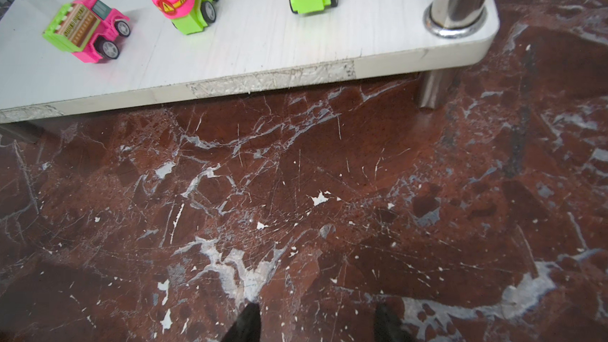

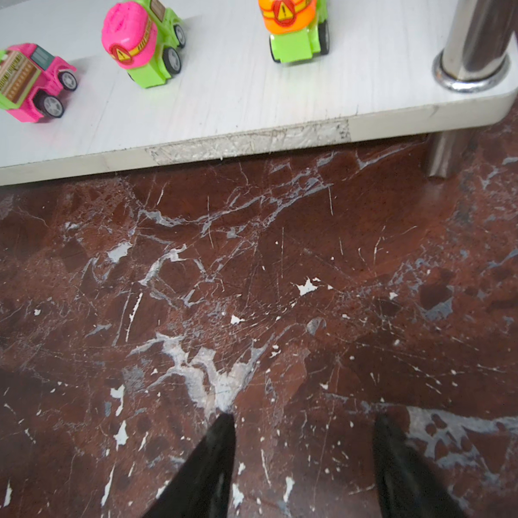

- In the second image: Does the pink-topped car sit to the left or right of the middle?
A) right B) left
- B
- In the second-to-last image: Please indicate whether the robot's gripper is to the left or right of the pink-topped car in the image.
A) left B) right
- B
